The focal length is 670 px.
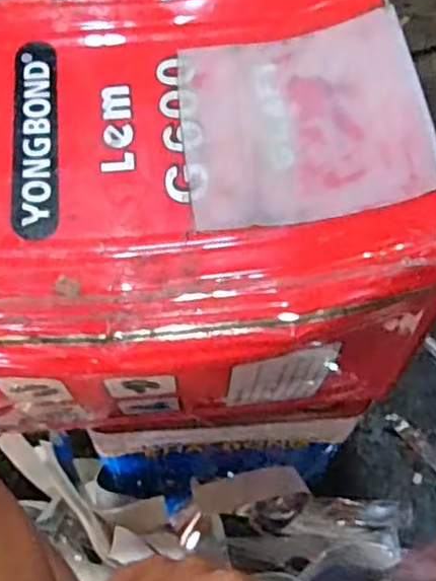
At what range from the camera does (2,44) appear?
41.3 cm

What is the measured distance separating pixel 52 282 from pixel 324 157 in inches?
6.56

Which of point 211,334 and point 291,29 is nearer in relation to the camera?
point 211,334

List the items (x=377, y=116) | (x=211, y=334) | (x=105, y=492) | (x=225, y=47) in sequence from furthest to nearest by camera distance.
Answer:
(x=105, y=492), (x=225, y=47), (x=377, y=116), (x=211, y=334)

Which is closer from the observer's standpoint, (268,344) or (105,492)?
(268,344)

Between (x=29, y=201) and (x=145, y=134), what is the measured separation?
8.0 centimetres

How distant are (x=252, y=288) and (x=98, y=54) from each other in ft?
0.607

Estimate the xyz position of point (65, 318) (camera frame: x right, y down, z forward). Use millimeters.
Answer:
(-79, 15, 344)

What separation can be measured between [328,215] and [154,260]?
9.7cm

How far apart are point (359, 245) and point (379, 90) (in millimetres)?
98

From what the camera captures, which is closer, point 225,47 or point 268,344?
point 268,344

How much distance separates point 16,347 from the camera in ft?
1.115

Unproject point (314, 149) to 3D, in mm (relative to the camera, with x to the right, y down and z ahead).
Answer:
(55, -81, 385)

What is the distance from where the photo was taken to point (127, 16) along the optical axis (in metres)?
0.424

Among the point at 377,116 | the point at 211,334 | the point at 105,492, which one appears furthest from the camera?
the point at 105,492

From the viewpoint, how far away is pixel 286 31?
16.46 inches

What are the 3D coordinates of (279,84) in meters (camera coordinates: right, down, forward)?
(0.037, -0.126, 0.408)

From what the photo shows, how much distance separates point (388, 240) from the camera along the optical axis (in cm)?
35.0

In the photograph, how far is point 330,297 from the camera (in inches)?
13.67

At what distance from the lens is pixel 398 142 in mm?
369

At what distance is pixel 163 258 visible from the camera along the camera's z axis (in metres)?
0.368

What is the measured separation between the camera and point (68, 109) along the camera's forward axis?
401 mm

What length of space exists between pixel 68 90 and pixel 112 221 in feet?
0.312
